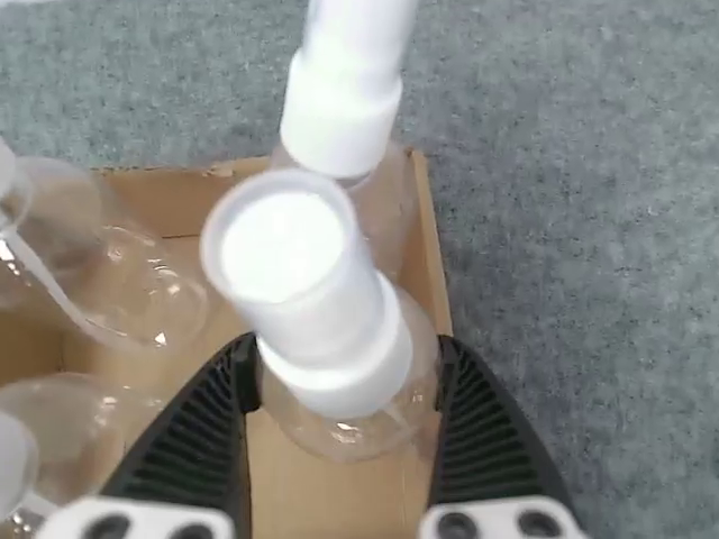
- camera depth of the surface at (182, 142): 0.273 m
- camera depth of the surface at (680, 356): 0.229 m
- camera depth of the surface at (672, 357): 0.229 m
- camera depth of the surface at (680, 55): 0.275 m
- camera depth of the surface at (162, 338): 0.234 m
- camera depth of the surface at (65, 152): 0.273 m
